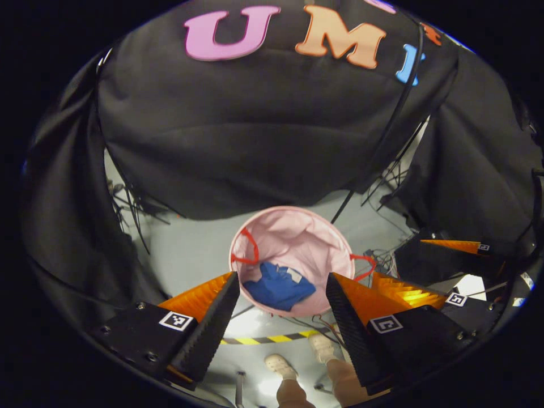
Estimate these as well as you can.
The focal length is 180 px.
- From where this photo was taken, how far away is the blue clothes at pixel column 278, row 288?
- 631 millimeters.
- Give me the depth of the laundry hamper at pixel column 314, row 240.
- 643 millimeters.
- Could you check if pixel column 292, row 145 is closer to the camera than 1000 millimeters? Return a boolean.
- True
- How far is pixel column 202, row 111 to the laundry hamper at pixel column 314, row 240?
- 644 millimeters.
